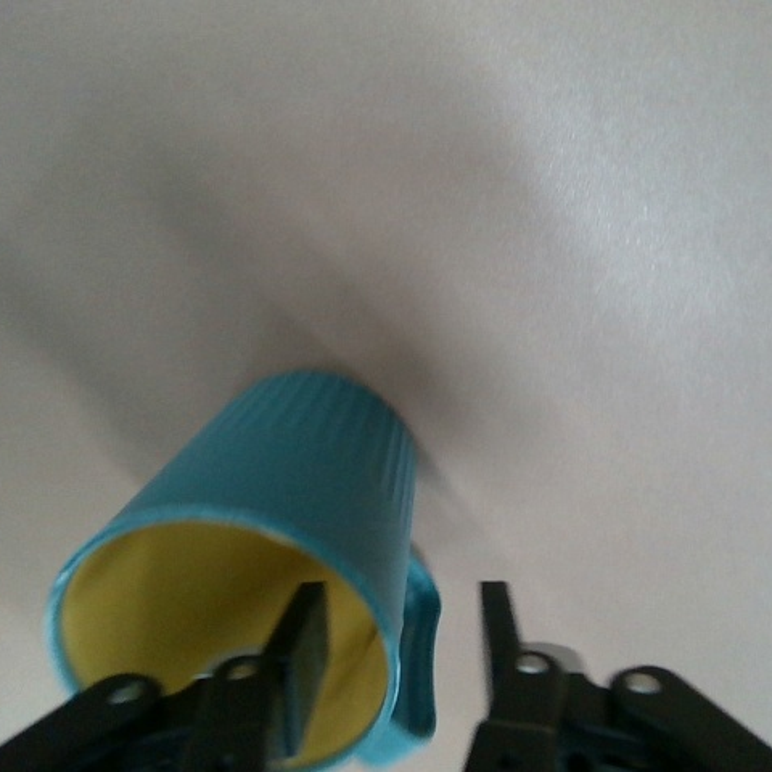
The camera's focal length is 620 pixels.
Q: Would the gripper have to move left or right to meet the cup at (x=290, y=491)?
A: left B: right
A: A
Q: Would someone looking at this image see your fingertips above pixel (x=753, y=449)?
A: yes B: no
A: B
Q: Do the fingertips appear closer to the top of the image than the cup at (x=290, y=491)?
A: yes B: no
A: B
